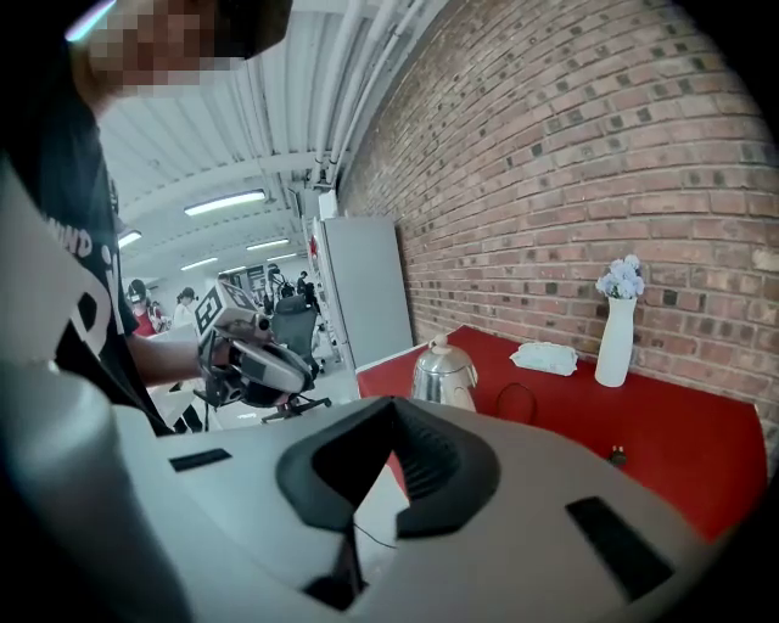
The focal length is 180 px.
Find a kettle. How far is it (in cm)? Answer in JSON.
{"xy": [444, 371], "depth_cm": 28.6}
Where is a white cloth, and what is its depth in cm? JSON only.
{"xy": [543, 358], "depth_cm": 45.5}
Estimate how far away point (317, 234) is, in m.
1.110
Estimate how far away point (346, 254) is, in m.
1.161
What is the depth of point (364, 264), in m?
1.221
